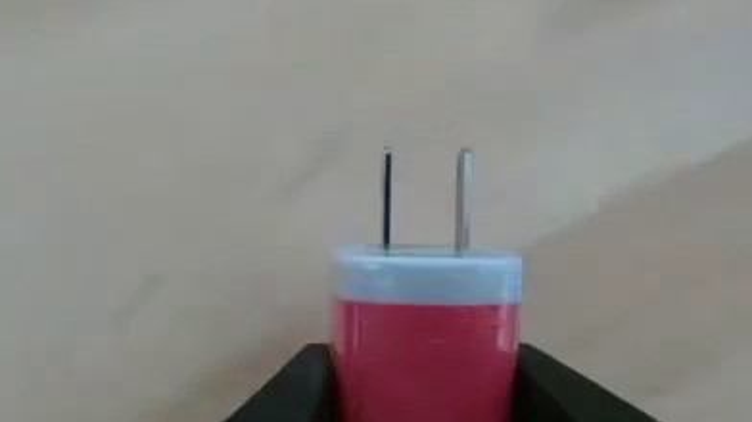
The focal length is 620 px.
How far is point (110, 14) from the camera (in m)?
0.141
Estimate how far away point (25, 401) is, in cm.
12.5
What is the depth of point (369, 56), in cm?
15.0
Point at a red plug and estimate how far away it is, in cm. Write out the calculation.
Pixel: (424, 367)
Opposite edges: (334, 317), (518, 317)
Span in pixels = 518 - 334 = 184 px
Real span ≈ 2.7 cm
Distance = focal length * real span / span in pixels = 620 * 2.7 / 184 = 9.1 cm
